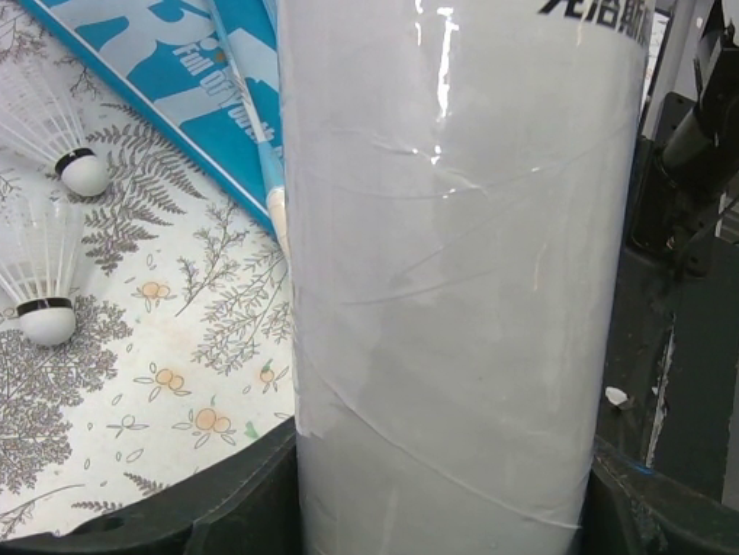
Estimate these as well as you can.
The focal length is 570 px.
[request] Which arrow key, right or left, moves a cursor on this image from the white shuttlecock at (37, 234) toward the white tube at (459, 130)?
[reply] right
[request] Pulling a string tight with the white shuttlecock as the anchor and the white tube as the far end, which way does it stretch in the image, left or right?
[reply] right
